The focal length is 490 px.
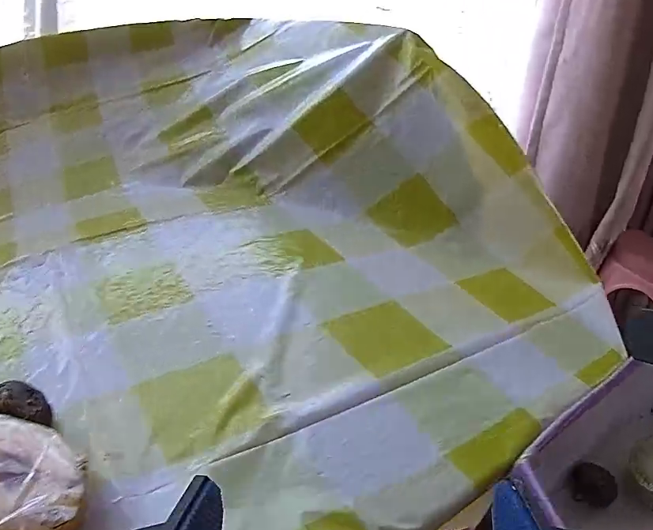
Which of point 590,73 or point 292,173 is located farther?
point 590,73

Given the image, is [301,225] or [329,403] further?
[301,225]

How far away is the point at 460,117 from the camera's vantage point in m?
0.397

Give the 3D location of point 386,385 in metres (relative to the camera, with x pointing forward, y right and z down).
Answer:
(0.246, 0.031, 0.062)

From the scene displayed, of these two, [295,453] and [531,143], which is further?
[531,143]

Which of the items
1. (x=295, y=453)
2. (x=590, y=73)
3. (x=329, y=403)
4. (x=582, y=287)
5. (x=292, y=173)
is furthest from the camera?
(x=590, y=73)

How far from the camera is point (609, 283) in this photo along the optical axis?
109.0 centimetres

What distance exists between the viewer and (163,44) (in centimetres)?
57.6

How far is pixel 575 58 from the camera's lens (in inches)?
35.53

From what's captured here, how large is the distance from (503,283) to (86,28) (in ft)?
1.899

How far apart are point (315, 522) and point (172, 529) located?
0.105 m

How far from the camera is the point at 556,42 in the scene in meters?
0.939

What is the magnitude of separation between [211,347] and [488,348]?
0.536 ft

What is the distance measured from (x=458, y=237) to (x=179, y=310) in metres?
0.229

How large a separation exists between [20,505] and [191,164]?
0.382m

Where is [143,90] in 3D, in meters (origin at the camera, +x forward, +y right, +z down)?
(0.538, -0.219, -0.219)

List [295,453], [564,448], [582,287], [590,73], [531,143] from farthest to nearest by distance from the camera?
[531,143]
[590,73]
[582,287]
[564,448]
[295,453]

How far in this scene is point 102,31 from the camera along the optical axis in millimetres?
534

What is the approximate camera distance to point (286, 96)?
0.467 m

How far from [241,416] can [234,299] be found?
9.8cm

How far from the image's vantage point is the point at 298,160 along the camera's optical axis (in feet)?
1.444

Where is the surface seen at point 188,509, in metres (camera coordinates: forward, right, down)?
(0.092, -0.031, 0.051)

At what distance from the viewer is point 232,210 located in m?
0.414
